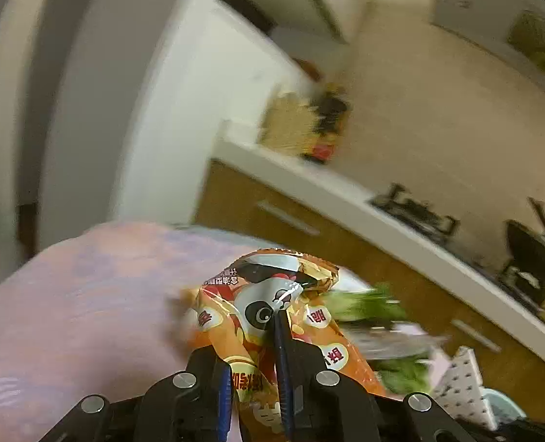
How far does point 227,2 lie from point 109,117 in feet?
2.357

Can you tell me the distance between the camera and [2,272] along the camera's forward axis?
50.9cm

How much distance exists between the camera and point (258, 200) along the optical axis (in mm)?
627

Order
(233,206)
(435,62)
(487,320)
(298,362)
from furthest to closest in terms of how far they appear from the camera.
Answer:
(435,62)
(233,206)
(487,320)
(298,362)

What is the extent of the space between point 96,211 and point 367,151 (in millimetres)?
924

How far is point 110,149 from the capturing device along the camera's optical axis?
0.436 m

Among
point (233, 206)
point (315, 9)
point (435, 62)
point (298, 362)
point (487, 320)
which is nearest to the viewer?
point (298, 362)

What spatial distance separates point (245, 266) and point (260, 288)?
0.014m

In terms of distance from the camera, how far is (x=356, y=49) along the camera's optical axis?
1009mm

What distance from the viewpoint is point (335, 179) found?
2.637ft

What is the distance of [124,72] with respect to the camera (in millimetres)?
405

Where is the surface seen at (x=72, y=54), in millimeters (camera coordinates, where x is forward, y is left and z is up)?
(474, 430, 385)

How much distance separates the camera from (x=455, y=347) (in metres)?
0.493

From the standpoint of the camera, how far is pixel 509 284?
1.741ft

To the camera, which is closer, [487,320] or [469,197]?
[487,320]

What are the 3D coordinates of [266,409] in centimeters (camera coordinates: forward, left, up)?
(8.6, 0.1, -6.3)

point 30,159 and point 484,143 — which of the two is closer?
point 484,143

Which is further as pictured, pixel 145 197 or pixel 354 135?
pixel 354 135

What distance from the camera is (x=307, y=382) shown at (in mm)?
74

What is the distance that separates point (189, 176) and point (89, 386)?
0.513 meters

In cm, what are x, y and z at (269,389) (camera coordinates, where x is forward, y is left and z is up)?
(9.0, 0.0, -5.7)

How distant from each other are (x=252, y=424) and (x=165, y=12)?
1.658 ft

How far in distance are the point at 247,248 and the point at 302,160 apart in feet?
1.825
